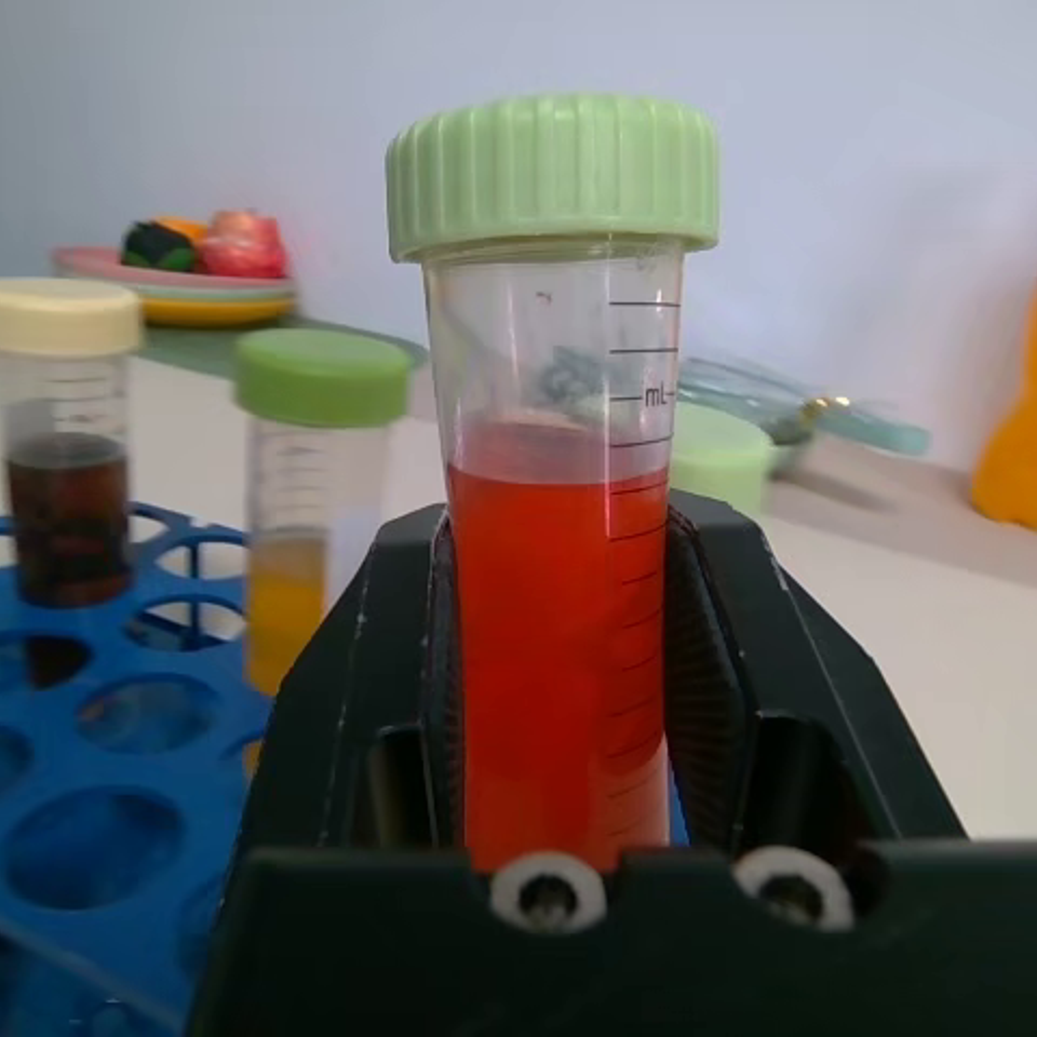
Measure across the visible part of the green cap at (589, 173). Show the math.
True size ≈ 3.1 cm
Opposite edges: (386, 181), (717, 168)
Size in the image = √((717 − 386)² + (181 − 168)²) = 331 px
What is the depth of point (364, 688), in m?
0.067
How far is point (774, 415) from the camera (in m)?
0.502
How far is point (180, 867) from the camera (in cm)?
13.1
